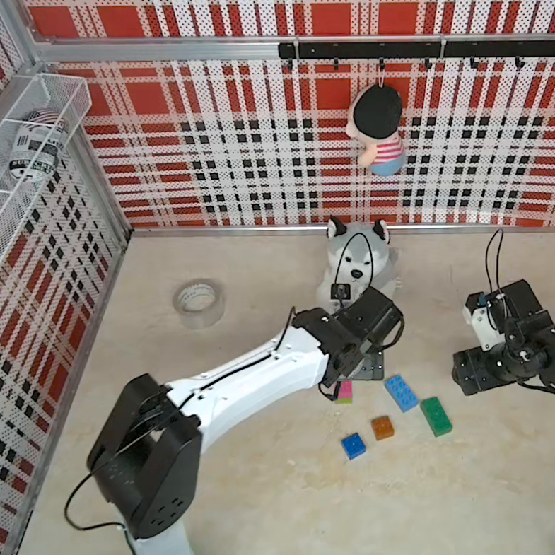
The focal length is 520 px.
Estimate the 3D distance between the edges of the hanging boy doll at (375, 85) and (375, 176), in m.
0.169
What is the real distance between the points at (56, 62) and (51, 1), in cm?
10.4
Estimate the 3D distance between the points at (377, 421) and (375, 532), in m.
0.181
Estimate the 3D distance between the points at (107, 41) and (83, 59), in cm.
6.8
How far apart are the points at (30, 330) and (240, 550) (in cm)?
53.6
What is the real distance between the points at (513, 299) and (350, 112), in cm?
47.0
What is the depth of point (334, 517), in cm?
83.5
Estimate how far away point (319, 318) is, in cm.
63.4
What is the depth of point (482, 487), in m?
0.867
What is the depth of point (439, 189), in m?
1.224
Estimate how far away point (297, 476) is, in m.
0.873
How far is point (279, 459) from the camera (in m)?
0.891
